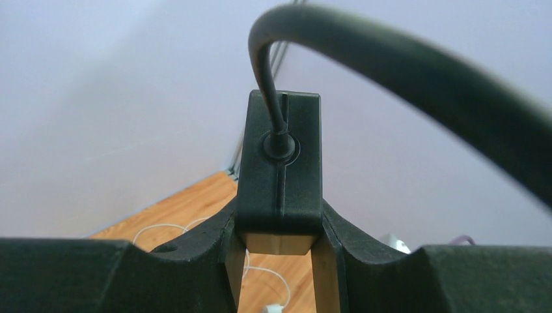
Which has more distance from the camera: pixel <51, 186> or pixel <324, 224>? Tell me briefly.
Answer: Pixel <51, 186> sits farther back.
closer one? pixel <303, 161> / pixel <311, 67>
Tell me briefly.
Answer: Pixel <303, 161>.
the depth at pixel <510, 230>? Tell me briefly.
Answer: That's 25.7 in.
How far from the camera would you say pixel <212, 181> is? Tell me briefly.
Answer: 37.2 in.
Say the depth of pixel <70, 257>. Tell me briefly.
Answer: 1.3 in from the camera.
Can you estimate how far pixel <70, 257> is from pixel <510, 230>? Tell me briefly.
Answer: Around 33.6 in.
